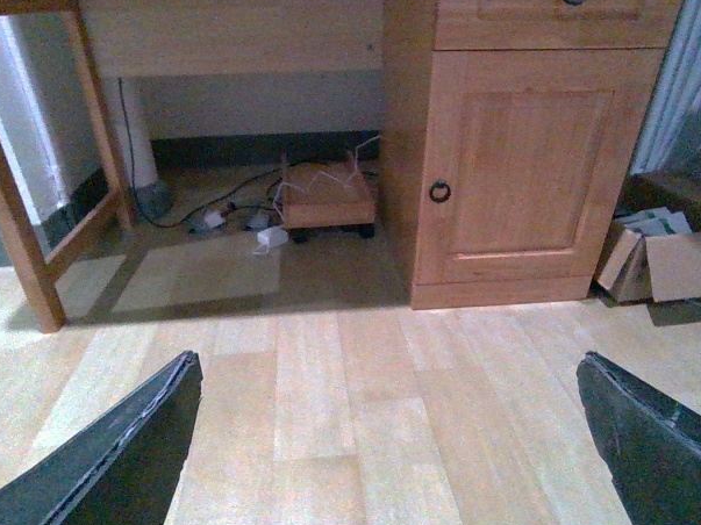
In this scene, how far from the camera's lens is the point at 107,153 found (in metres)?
1.246

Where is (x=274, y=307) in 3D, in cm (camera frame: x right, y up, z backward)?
(-17.3, -10.3, -106.1)

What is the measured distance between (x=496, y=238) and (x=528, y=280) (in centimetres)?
13.8

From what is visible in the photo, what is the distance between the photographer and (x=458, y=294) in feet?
3.367

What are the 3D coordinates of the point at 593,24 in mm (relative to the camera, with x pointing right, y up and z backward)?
(410, 402, -779)

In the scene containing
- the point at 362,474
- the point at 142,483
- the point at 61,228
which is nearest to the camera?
the point at 142,483

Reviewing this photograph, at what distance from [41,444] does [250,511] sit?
371 millimetres

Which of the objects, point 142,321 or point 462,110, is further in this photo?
point 142,321

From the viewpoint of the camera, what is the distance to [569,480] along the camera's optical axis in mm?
675

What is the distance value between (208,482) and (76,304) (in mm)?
625

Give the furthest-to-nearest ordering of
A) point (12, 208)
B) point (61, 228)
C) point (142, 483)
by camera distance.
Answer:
point (61, 228), point (12, 208), point (142, 483)

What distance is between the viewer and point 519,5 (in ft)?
2.473

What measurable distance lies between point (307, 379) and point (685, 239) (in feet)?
2.676

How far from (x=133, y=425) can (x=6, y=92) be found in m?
1.232

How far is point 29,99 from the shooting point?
105.2cm

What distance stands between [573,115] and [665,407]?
0.909 metres

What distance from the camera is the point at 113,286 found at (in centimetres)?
113.8

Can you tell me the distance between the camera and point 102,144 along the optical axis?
4.027ft

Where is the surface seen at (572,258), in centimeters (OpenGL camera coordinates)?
(48.8, 0.9, -101.5)

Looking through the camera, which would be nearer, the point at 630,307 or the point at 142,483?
the point at 142,483

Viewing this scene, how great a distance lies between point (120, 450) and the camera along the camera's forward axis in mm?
71

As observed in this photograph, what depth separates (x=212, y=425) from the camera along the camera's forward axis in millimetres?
771

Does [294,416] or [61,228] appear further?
[61,228]
